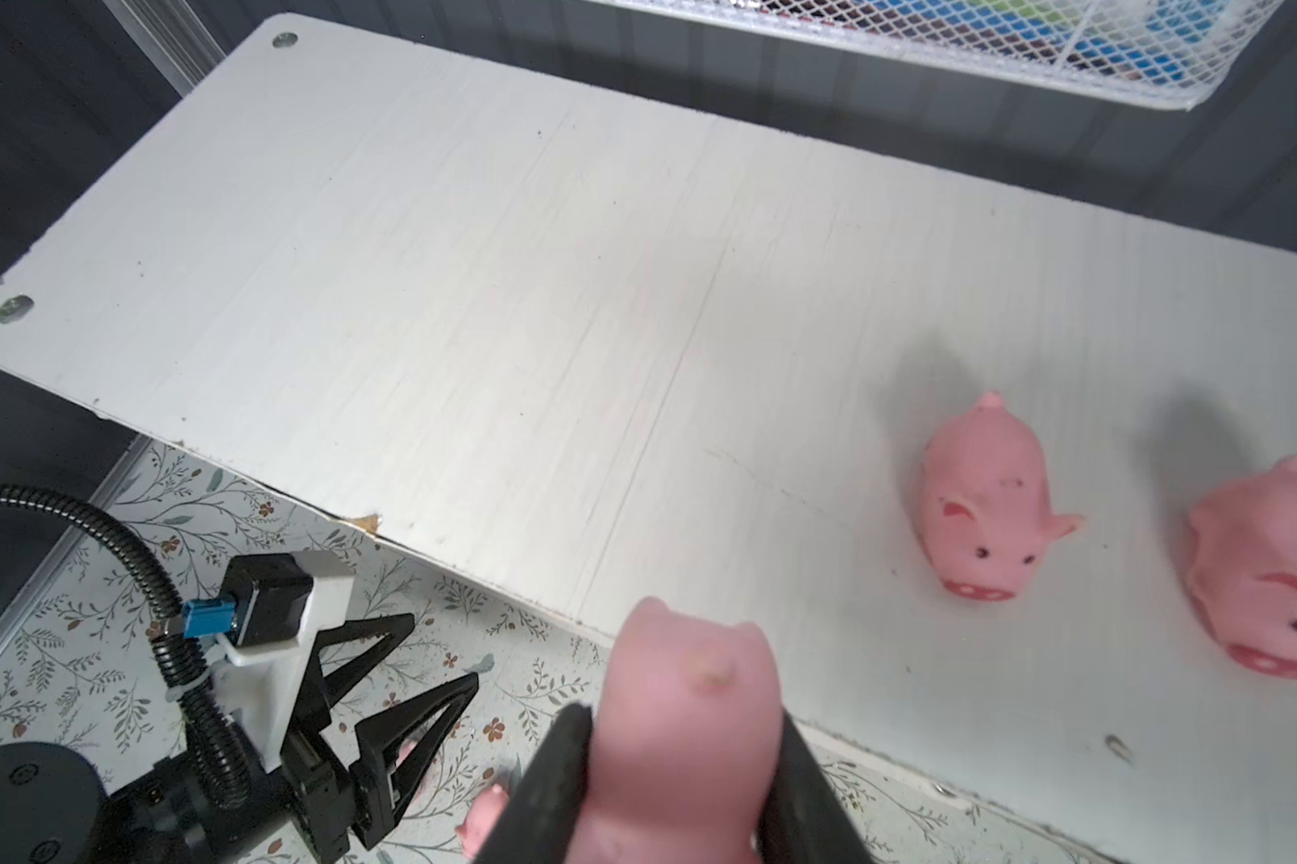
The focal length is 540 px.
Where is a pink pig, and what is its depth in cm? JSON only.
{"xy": [990, 526], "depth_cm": 13.2}
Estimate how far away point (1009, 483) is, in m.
0.14
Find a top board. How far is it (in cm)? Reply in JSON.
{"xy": [592, 335], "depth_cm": 19.0}
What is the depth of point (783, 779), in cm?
7.3
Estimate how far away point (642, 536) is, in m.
0.16
